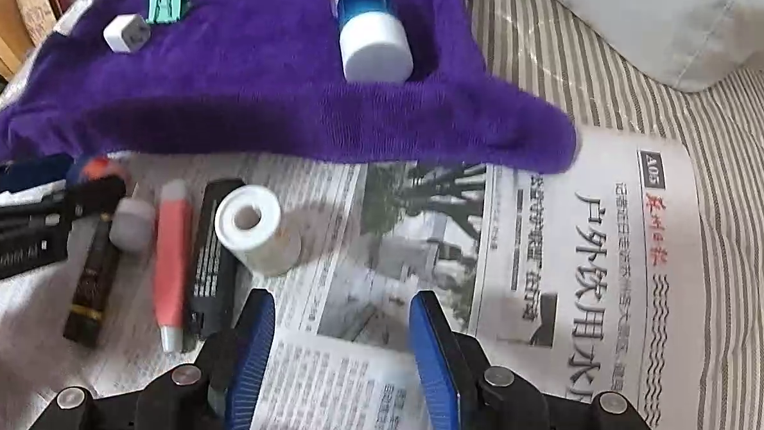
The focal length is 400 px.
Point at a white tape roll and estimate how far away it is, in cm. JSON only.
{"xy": [253, 228], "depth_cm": 15.1}
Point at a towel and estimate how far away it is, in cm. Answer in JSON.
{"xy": [245, 74], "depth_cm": 23.4}
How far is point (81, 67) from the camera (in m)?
0.279
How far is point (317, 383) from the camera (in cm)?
14.4
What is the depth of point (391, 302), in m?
0.156
